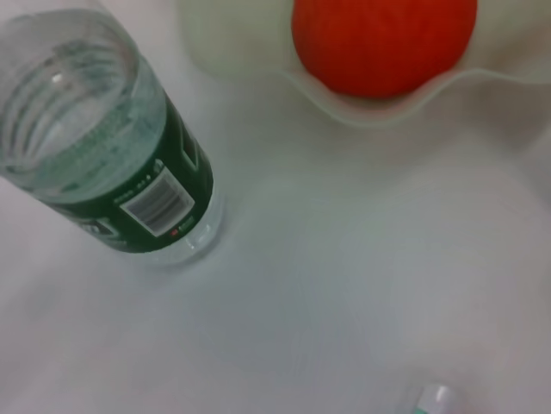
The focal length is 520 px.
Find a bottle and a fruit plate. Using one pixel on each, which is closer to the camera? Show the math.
Bottle: pixel (96, 142), depth ≈ 15.9 cm
Fruit plate: pixel (236, 38), depth ≈ 26.2 cm
Depths: 15.9 < 26.2
Closer: bottle
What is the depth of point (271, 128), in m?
0.27
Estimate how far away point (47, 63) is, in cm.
14.1
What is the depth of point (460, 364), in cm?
20.6
